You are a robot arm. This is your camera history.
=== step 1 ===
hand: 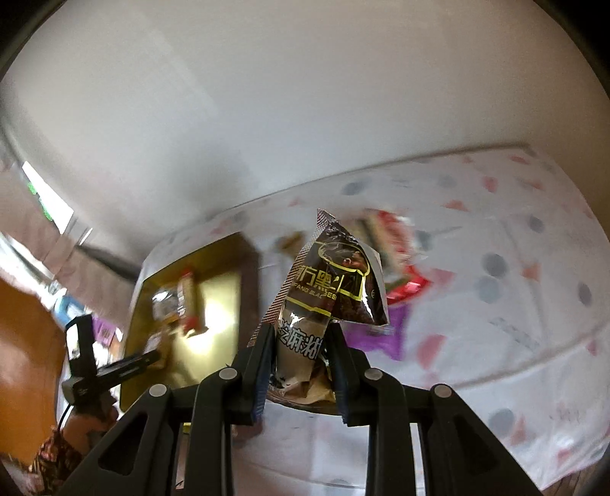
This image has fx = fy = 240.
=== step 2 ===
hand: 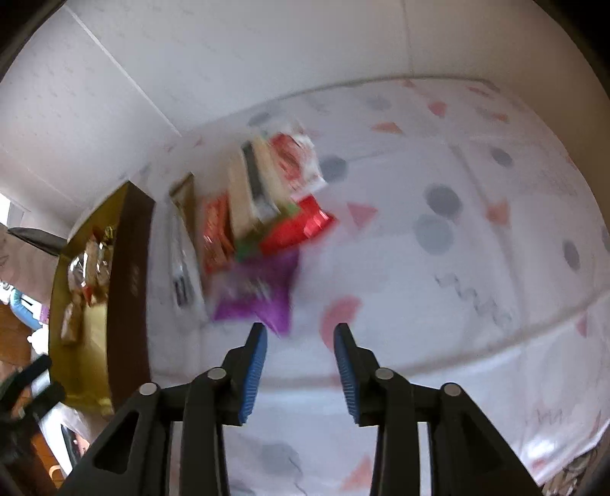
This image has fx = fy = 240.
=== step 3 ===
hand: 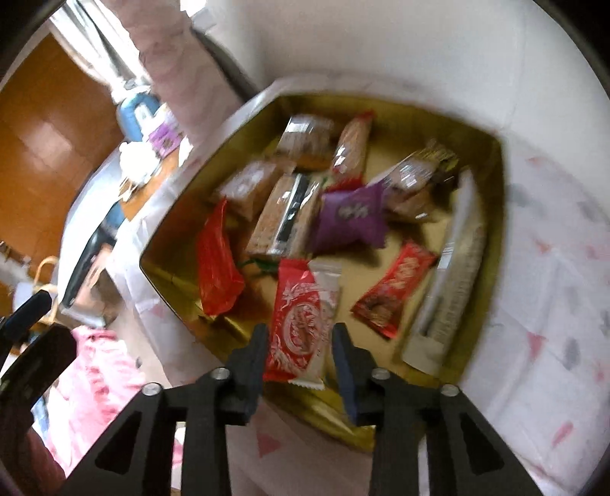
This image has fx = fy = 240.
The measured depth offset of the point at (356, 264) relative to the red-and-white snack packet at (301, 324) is 3.4 cm.
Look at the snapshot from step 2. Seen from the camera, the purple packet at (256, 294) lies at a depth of 17.0 cm.
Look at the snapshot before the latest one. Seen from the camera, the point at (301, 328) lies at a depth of 15.2 cm.
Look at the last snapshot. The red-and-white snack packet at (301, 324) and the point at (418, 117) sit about 23.1 cm from each other.
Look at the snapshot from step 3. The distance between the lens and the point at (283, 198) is 20.7 cm.
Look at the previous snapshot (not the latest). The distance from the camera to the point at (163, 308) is 19.4 cm.
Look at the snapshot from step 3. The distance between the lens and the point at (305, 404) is 13.5 cm.
